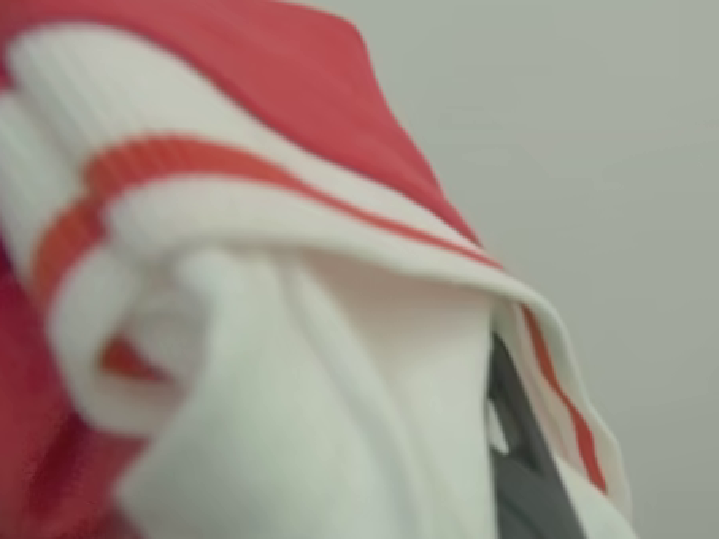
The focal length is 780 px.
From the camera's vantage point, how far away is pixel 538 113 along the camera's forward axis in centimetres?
52.8

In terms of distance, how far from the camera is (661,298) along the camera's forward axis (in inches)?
22.18

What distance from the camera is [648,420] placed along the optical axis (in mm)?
591

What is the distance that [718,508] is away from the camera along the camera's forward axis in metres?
0.611

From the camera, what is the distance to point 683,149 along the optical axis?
533mm

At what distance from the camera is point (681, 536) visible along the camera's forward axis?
618mm

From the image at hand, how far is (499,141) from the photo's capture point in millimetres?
534

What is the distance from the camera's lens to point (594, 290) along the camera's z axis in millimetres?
563

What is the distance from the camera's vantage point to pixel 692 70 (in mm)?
517
